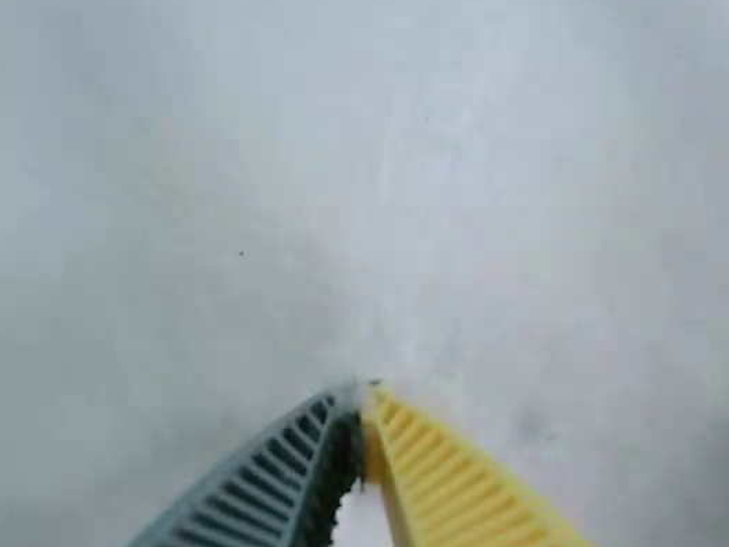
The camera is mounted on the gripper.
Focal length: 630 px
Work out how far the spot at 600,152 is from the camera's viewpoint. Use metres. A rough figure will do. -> 0.17 metres
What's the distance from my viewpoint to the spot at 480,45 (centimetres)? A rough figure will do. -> 18 centimetres
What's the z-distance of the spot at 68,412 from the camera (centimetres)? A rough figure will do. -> 16 centimetres
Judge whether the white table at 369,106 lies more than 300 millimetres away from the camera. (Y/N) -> N
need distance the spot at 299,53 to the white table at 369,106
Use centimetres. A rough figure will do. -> 3 centimetres
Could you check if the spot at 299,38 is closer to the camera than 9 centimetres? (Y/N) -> N
